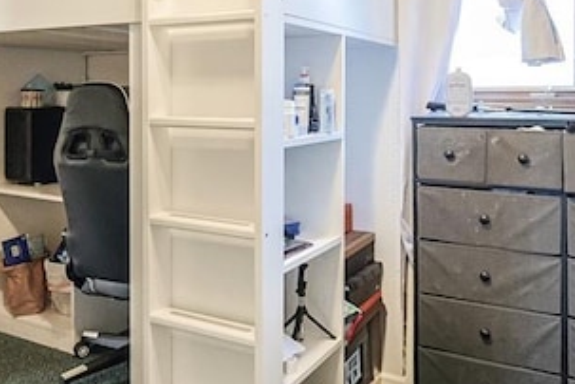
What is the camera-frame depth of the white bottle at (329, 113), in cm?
205.9
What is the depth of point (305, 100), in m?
1.975
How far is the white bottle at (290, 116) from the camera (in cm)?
184.6
